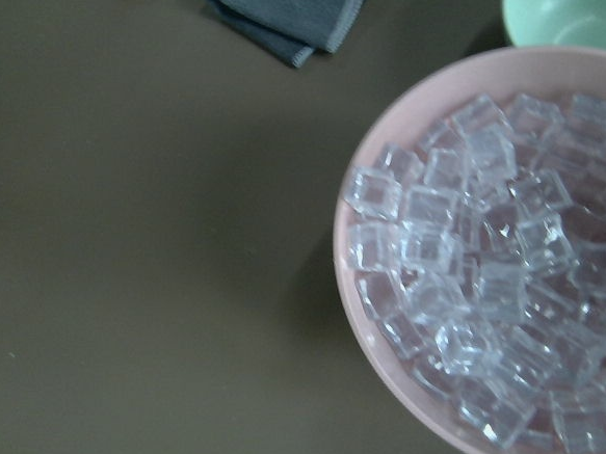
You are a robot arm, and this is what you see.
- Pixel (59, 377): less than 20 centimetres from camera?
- no
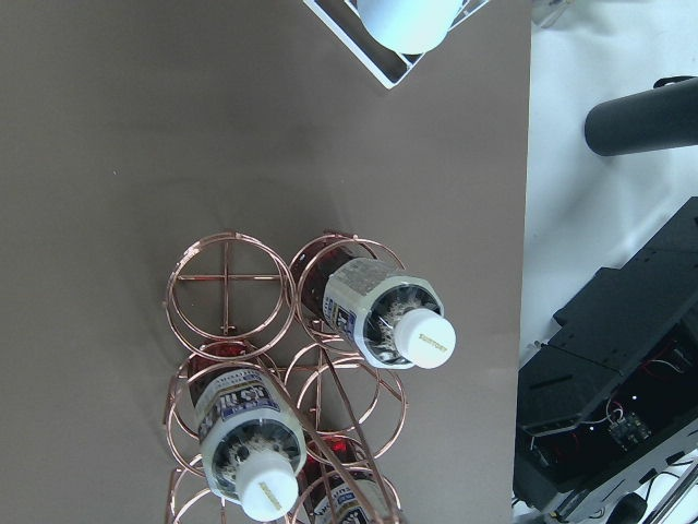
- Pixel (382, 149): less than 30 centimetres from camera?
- no
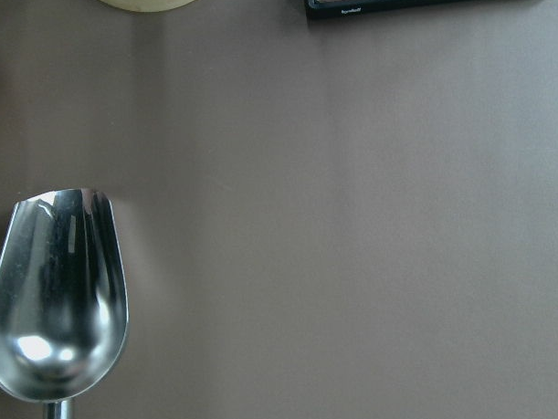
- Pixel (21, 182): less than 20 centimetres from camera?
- no
